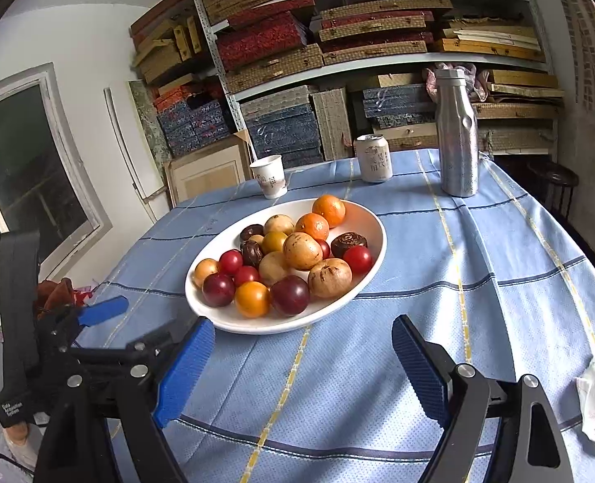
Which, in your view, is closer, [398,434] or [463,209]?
[398,434]

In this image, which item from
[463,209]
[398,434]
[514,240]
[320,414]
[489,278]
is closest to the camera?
[398,434]

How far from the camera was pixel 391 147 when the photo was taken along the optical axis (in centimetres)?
121.7

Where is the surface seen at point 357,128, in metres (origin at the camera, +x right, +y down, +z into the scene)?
(0.341, -0.646, 1.331)

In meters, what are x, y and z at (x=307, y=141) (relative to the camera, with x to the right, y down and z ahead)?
(0.055, -0.561, 1.353)

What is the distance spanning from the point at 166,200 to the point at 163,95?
761 mm

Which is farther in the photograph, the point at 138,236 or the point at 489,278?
the point at 138,236

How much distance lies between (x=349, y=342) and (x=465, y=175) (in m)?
0.326

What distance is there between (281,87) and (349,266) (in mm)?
1316

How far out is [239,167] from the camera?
4.546 feet

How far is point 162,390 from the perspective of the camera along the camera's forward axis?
6.1cm

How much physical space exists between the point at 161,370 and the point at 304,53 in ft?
4.552

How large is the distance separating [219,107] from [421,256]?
59.72 inches

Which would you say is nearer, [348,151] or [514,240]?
[514,240]

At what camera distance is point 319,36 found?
0.978m

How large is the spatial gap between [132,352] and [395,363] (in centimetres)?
19.2

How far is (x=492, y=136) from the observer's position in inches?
36.38

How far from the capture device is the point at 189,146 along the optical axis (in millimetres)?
1551

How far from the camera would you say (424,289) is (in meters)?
0.235

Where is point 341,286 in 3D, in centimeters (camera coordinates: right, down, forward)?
(4.1, 4.2, 23.4)

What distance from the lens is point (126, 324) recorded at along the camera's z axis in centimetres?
32.6

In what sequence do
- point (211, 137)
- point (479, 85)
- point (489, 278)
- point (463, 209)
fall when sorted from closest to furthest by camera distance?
point (489, 278)
point (463, 209)
point (479, 85)
point (211, 137)

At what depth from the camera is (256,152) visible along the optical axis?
144.6 centimetres
